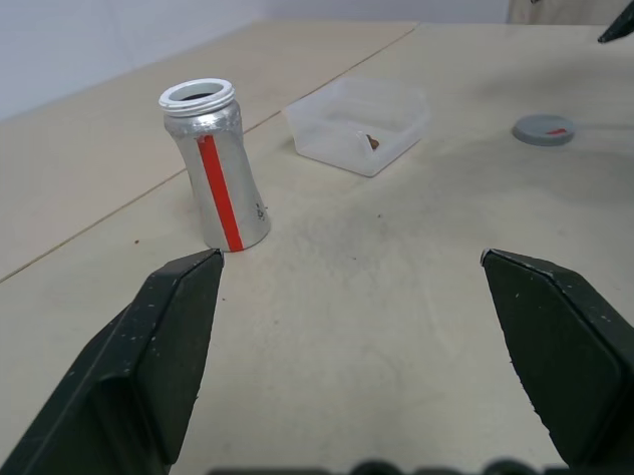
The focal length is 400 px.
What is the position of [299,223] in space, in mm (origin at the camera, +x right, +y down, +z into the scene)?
(-13, -10, 293)

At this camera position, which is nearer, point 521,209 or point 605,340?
point 605,340

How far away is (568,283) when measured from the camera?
0.075 metres

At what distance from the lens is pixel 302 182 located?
0.336 meters

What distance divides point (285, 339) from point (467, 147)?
0.786 ft

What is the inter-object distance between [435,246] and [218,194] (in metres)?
0.143

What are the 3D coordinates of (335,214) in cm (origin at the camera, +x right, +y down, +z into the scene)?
(1.4, -1.7, 29.6)

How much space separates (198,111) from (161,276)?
169mm

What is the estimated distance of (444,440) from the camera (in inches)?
6.38

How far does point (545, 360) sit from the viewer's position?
76 mm

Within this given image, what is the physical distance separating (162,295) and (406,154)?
1.017 ft

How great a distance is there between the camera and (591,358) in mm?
64

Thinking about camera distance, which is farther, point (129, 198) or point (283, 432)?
point (129, 198)

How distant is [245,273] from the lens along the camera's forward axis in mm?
260

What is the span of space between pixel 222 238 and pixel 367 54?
44.3 centimetres

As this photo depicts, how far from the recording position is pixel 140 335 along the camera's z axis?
0.208 feet

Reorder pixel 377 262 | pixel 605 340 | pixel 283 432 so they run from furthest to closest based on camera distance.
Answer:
1. pixel 377 262
2. pixel 283 432
3. pixel 605 340

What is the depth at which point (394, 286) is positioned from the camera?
0.769ft

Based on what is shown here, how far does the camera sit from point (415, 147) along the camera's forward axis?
357 mm

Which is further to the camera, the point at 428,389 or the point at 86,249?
the point at 86,249

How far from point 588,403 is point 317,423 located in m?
0.132

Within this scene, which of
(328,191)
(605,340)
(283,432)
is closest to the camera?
(605,340)

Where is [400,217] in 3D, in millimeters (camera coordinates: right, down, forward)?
(60, -14, 283)
